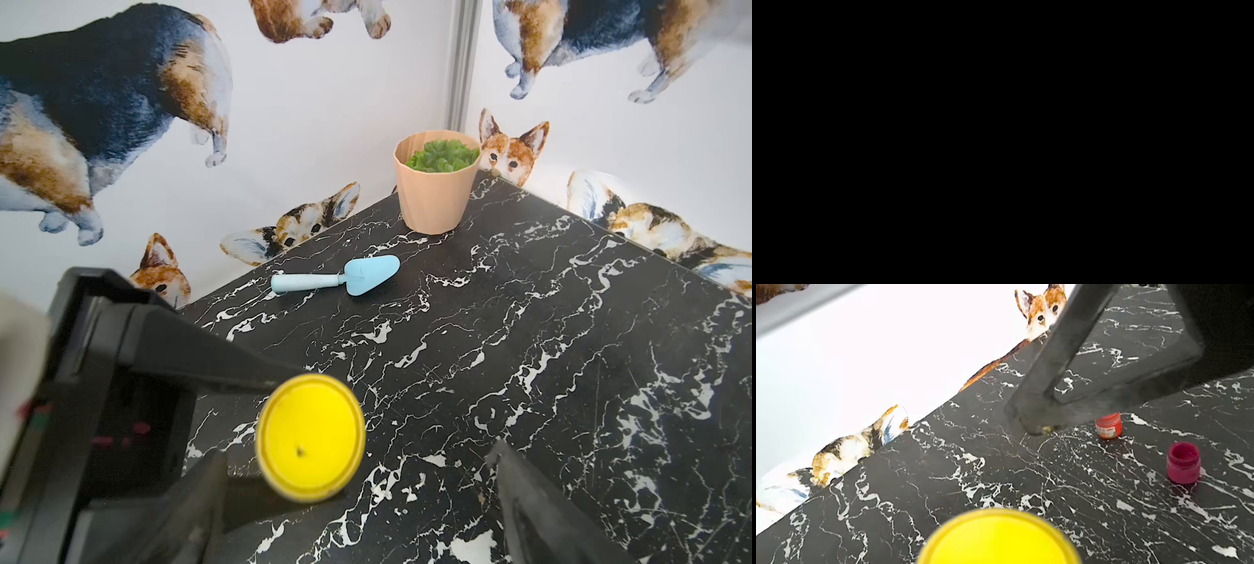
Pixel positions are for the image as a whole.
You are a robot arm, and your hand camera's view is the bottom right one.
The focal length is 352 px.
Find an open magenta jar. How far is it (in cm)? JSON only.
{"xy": [1182, 463], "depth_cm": 38.0}
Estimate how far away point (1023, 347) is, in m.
0.82
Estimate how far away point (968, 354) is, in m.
0.74
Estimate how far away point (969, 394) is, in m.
0.69
